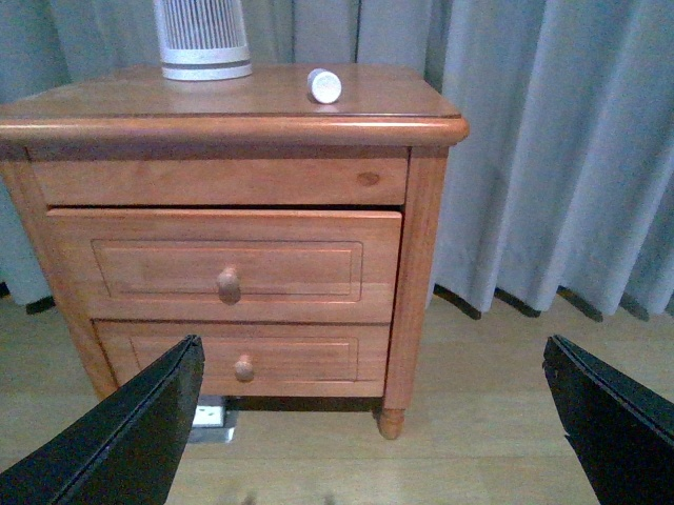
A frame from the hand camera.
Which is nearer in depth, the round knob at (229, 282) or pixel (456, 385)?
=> round knob at (229, 282)
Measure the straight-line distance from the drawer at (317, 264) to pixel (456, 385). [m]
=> 0.442
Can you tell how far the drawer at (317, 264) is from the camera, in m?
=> 0.466
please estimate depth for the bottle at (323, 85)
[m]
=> 0.416
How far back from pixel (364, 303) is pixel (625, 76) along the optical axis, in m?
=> 0.170
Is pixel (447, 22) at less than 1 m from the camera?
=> Yes
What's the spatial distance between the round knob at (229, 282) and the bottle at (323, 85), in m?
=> 0.234
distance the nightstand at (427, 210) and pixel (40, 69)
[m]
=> 0.693
